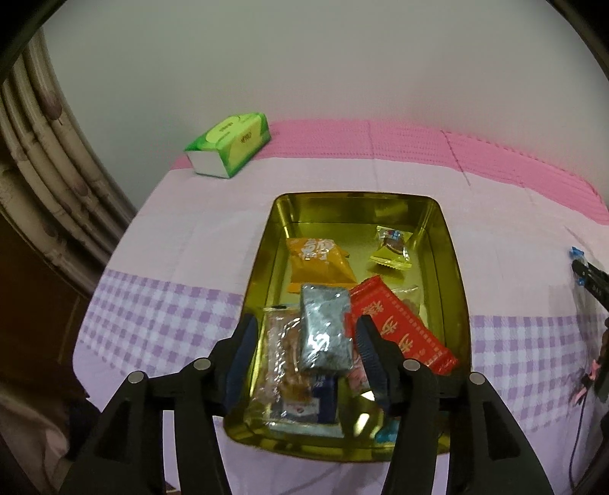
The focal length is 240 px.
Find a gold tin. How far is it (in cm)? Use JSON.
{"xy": [347, 219], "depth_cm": 26.6}
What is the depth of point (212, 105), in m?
0.433
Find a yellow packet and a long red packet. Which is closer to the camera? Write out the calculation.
Yellow packet: pixel (318, 262), depth: about 21.3 cm
Long red packet: pixel (398, 325), depth: about 16.6 cm
Compare the depths: 16.6 < 21.3
Closer: long red packet
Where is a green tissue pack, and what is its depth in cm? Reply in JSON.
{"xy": [219, 153], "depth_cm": 32.3}
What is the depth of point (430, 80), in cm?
30.0
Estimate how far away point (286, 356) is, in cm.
16.6
